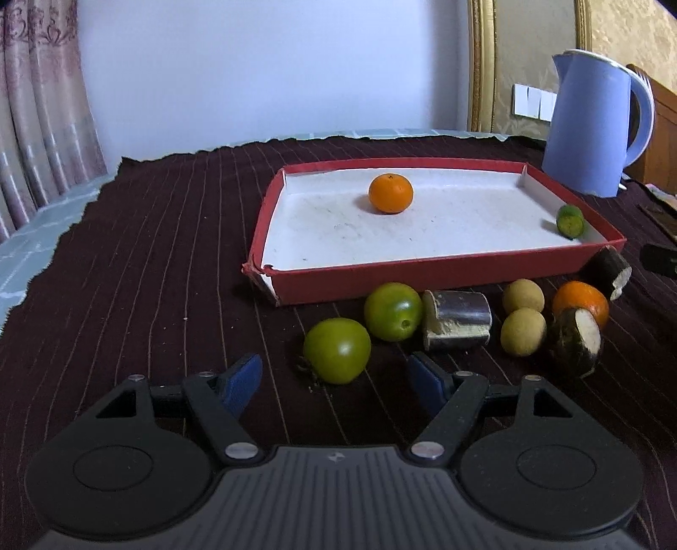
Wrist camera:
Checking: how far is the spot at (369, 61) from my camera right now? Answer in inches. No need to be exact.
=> ~28 inches
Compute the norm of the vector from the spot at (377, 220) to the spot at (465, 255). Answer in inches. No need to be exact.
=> ~5 inches
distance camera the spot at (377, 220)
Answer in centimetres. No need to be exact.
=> ~29 centimetres
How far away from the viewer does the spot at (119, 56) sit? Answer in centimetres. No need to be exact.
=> ~63 centimetres
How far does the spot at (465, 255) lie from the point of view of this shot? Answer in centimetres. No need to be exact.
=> ~18 centimetres
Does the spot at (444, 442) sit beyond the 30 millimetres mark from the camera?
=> yes
